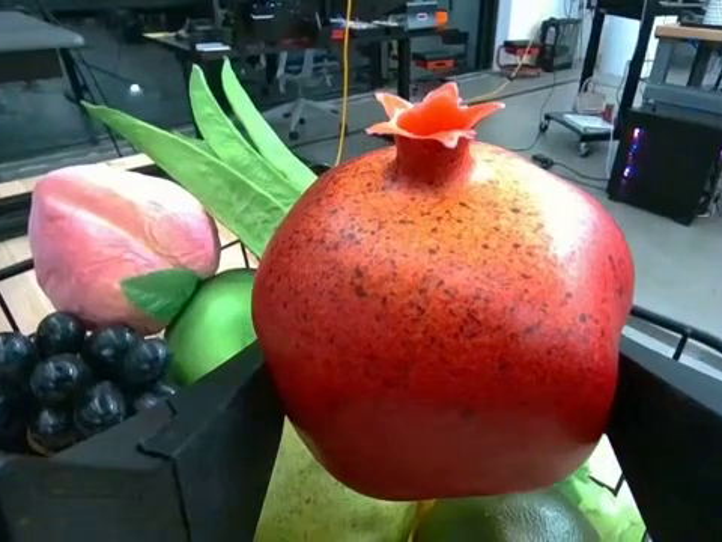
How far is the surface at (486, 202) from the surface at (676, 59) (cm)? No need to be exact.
They're about 317 centimetres apart.

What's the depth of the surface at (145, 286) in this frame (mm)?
197 millimetres, roughly.

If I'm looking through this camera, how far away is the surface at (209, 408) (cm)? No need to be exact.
Roughly 7 centimetres from the viewpoint.

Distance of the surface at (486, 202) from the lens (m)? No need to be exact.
The camera is 0.08 metres from the surface at (486, 202).

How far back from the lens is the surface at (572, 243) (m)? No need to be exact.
Approximately 0.08 metres.

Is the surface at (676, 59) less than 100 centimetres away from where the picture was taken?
no

